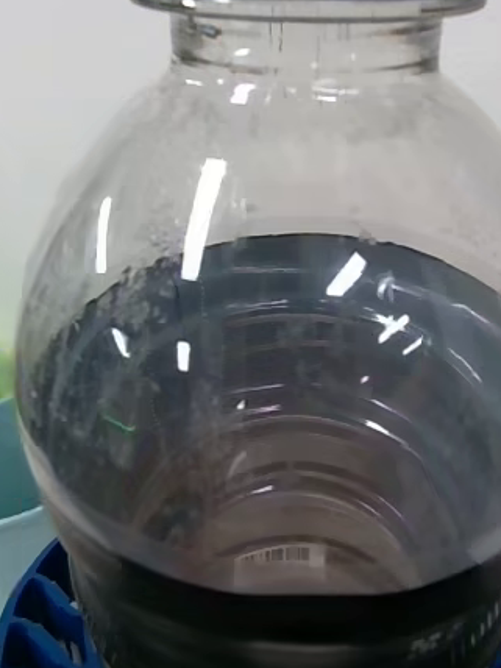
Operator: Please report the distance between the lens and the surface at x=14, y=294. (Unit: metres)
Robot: 0.577 meters
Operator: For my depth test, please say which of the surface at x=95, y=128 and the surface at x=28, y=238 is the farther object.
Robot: the surface at x=28, y=238
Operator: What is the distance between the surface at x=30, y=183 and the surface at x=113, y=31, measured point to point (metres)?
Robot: 0.164 meters
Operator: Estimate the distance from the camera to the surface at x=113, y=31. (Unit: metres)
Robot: 0.362 meters
